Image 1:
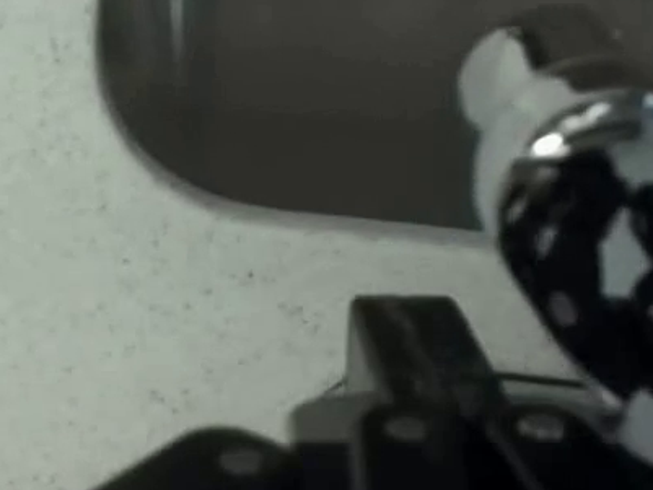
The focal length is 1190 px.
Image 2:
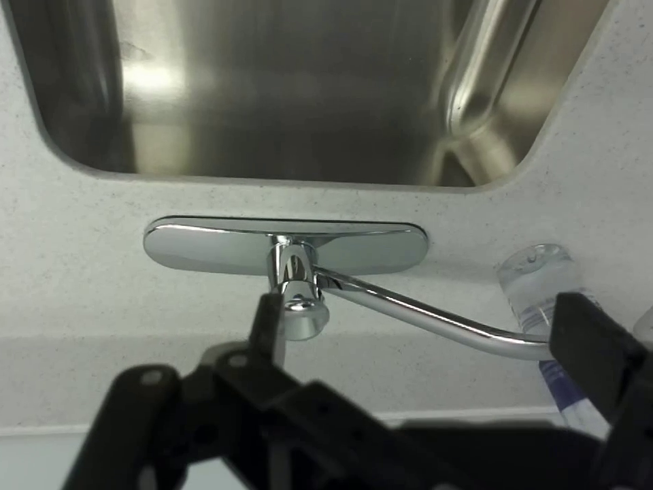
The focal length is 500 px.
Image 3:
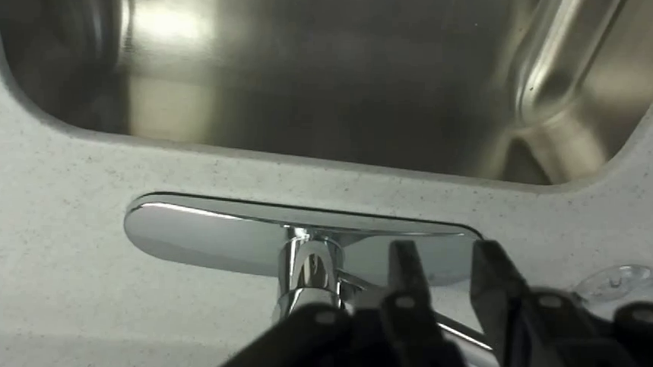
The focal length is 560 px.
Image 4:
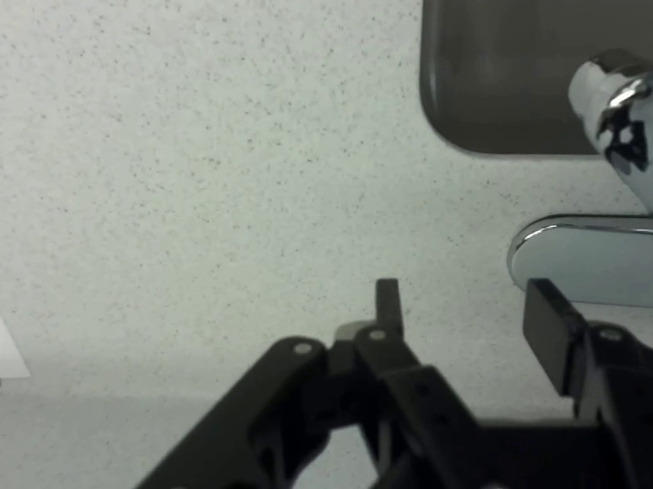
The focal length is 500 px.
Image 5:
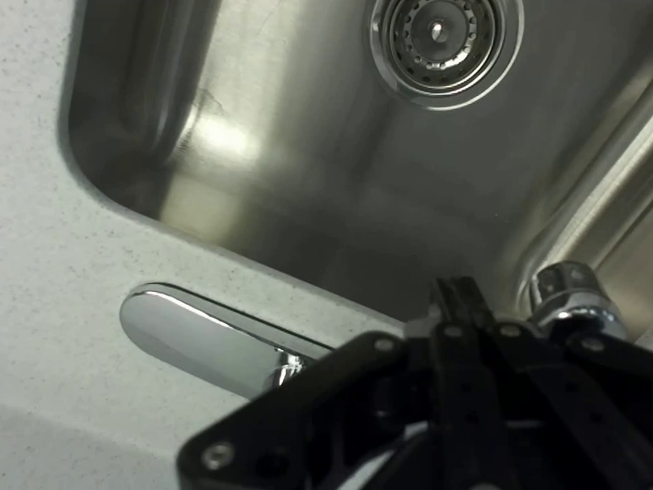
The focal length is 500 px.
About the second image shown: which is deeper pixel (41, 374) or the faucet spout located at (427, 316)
Pixel (41, 374).

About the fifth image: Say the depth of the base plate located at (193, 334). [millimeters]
342 millimeters.

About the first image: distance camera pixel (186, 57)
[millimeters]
393 millimeters.

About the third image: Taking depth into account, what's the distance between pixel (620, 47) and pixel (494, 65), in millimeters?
101 millimeters.

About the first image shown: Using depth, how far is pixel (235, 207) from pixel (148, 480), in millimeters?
176 millimeters.

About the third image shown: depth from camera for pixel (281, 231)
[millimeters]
384 millimeters.

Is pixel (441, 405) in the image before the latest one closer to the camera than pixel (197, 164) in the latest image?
Yes.

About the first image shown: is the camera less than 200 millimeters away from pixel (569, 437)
Yes.

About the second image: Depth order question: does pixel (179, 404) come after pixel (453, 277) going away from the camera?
No.

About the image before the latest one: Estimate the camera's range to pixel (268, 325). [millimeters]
367 millimeters.

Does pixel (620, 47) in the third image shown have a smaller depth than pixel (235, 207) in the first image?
No.

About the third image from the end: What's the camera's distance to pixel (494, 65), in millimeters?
483 millimeters.

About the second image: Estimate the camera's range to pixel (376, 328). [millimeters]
573 millimeters.

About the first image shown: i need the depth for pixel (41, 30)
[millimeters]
261 millimeters.

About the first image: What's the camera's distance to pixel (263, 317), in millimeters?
302 millimeters.

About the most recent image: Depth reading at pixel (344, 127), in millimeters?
430 millimeters.

